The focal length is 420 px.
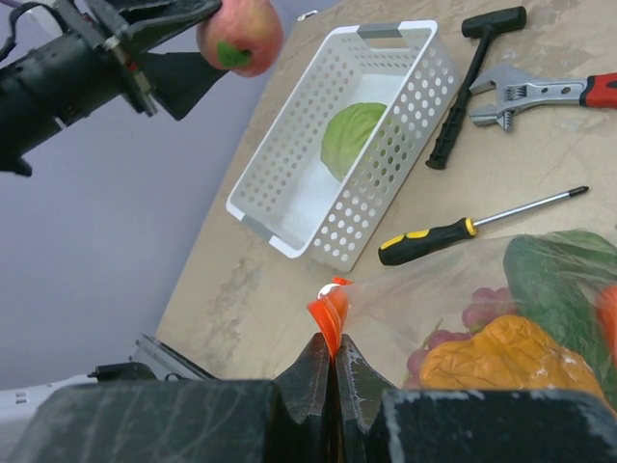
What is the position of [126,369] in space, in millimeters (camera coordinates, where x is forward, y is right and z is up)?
(505, -214, -163)

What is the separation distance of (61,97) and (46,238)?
0.431 meters

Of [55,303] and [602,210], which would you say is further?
[55,303]

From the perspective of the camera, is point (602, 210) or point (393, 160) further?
point (393, 160)

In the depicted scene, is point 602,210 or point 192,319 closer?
point 602,210

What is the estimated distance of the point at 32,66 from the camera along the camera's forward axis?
32.7 centimetres

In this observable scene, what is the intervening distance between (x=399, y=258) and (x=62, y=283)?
571 millimetres

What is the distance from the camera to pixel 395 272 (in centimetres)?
41.6

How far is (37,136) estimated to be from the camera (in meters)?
0.337

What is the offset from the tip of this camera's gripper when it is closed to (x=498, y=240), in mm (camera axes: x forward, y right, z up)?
(219, 163, 30)

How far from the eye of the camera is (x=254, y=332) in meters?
0.572

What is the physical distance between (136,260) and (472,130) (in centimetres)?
60.9

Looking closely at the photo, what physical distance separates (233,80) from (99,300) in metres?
0.486

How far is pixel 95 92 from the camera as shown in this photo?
0.347 metres

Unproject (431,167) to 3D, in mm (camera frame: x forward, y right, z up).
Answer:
(459, 137, 71)

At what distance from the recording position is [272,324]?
55.2 centimetres

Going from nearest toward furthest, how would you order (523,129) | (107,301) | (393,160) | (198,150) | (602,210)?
1. (602,210)
2. (523,129)
3. (393,160)
4. (107,301)
5. (198,150)

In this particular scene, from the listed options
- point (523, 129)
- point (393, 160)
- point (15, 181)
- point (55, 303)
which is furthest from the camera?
point (55, 303)

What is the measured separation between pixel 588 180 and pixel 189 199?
673 millimetres

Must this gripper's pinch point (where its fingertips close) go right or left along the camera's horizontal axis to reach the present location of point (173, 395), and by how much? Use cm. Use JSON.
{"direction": "left", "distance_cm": 1.9}

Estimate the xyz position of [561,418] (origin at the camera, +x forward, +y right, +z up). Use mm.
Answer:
(31, 20, -15)

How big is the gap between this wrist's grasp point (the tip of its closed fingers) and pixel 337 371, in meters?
0.043

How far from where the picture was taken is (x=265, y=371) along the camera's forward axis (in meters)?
0.524

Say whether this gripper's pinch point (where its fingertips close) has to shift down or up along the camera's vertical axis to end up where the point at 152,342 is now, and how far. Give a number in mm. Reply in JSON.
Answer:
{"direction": "down", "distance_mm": 158}

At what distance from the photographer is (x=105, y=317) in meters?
0.748

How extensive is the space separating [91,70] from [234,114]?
542 millimetres

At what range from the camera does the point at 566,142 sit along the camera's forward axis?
0.365m
